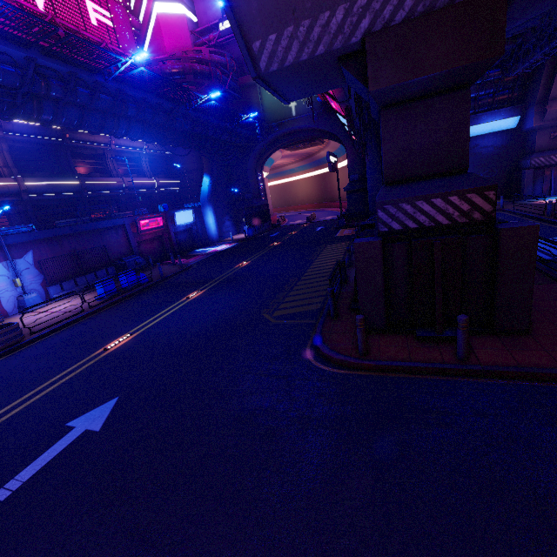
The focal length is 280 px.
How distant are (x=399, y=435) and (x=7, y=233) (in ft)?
77.9

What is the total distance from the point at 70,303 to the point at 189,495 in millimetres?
17498

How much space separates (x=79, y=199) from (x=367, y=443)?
32084 millimetres

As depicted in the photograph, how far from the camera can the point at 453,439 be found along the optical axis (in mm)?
4750

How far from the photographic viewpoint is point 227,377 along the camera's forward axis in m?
7.55

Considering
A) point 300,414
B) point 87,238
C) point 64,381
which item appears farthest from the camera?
point 87,238

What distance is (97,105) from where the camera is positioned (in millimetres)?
16953

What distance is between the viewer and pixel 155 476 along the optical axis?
5.02 metres

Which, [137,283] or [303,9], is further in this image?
[137,283]

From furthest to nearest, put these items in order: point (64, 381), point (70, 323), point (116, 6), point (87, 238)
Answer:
point (116, 6), point (87, 238), point (70, 323), point (64, 381)

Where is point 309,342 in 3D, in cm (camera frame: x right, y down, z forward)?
(95, 197, 859)

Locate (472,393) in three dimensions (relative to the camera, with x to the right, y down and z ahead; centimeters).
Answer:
(392, 233, 563)

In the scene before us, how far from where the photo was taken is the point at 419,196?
7156 millimetres

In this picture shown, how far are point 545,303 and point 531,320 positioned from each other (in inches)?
53.2

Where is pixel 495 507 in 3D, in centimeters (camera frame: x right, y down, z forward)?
(291, 307, 373)

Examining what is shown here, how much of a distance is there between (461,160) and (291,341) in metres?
6.72

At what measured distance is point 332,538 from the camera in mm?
3703

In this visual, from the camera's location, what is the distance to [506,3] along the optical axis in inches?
221

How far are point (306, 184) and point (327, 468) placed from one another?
69560mm

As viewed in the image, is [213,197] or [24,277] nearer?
[24,277]

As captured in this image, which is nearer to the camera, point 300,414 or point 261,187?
point 300,414

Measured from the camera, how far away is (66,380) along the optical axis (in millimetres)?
8797

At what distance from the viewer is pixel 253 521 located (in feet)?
13.3
